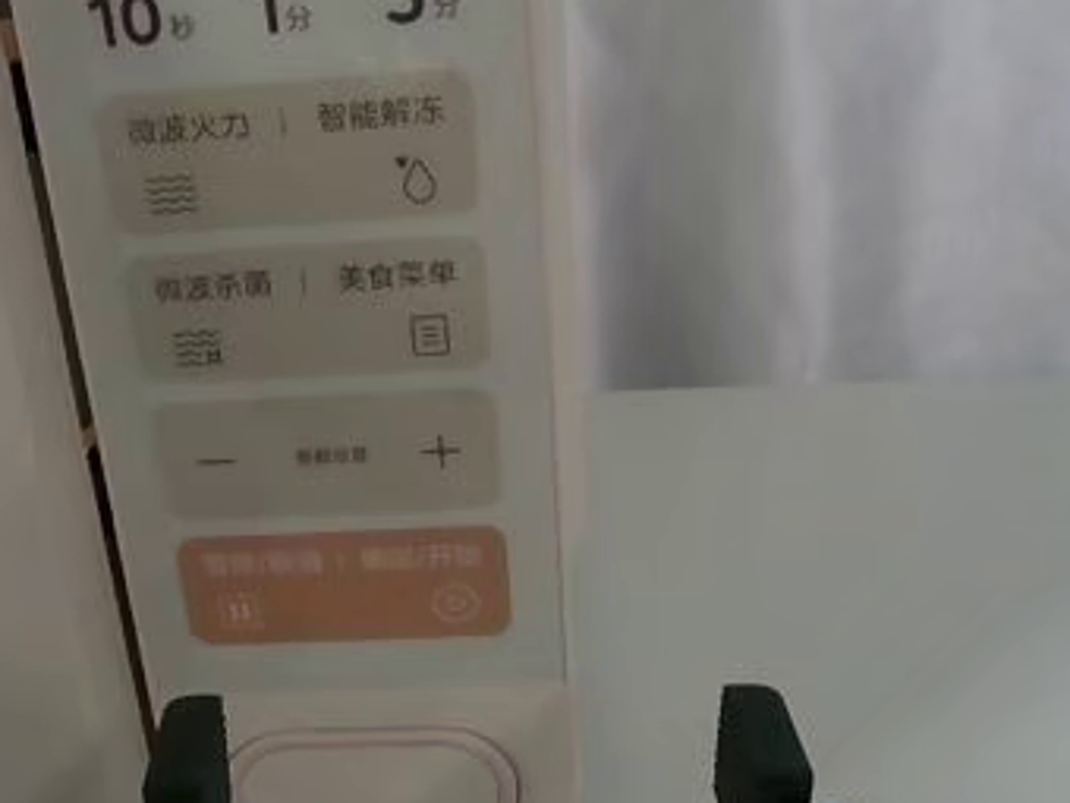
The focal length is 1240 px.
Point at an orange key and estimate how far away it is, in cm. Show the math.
Position in the image: (344, 590)
Edge pixels: (185, 594), (509, 580)
Apparent size = sqrt((509 - 185)^2 + (594 - 580)^2) = 324 px
Physical size: about 5.9 cm
Distance from the camera = focal length * physical size / apparent size = 1240 * 5.9 / 324 = 22.6 cm
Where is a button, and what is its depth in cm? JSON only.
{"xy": [379, 788], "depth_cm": 23.9}
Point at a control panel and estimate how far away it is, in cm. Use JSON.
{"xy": [319, 121], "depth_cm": 19.1}
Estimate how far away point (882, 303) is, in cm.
54.8
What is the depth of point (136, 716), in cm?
24.1
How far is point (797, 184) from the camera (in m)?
0.533
